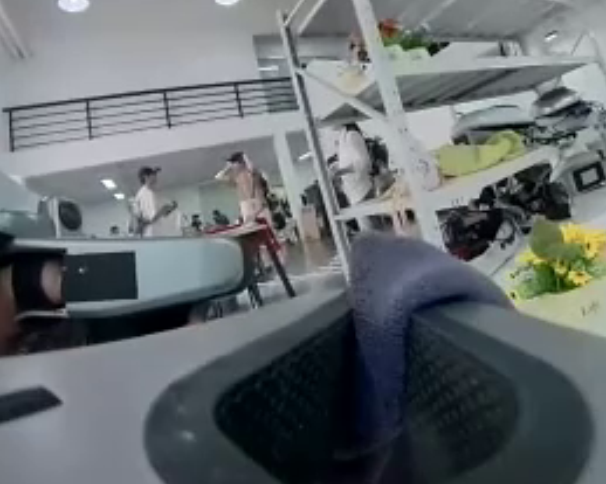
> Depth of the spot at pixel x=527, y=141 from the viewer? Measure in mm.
I'd say 1298 mm.
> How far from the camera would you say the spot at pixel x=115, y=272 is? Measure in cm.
About 14.9 cm.
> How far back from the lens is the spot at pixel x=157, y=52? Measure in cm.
The depth is 618.5 cm.
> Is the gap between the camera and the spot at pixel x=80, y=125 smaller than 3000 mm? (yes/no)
no
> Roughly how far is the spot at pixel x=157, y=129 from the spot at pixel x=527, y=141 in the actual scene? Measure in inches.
My estimate is 265.9 in.
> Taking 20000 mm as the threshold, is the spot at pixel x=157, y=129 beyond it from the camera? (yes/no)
no
